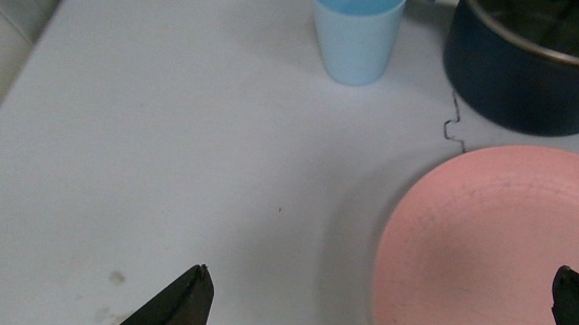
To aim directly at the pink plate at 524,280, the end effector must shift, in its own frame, down.
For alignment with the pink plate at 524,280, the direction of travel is right.
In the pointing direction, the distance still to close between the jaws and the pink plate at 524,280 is 5.3 in.
